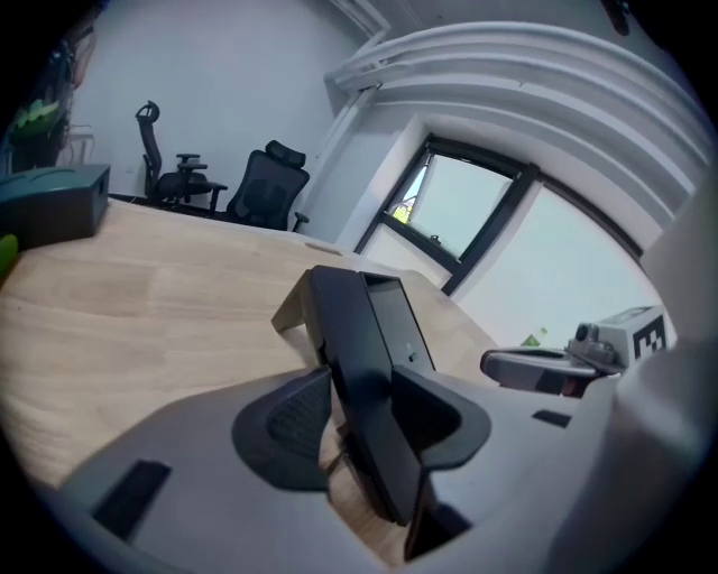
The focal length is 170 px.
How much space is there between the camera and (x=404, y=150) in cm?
115.0

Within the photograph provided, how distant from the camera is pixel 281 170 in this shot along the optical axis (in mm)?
1117

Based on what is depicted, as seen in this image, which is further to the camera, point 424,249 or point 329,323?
point 424,249

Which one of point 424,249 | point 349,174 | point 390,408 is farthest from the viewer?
point 349,174

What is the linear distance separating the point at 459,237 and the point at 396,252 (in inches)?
21.13

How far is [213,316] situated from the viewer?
0.135 meters

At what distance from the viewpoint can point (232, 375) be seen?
0.108m

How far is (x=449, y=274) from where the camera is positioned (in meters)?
1.079

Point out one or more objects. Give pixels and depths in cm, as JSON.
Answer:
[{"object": "handset", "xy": [348, 326], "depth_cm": 10.5}]

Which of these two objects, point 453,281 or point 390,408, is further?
point 453,281

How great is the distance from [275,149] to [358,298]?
158.8 centimetres

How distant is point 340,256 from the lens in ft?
1.519

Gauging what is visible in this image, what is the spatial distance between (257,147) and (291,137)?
0.379m

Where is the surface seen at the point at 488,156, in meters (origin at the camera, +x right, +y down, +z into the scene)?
(0.912, -0.911, 0.845)

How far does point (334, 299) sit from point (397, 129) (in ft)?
5.352

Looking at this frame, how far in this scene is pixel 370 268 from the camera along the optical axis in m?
0.517

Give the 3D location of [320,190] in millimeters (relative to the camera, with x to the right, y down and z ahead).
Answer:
(-441, -1084, 1752)

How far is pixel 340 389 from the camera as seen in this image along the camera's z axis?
94mm
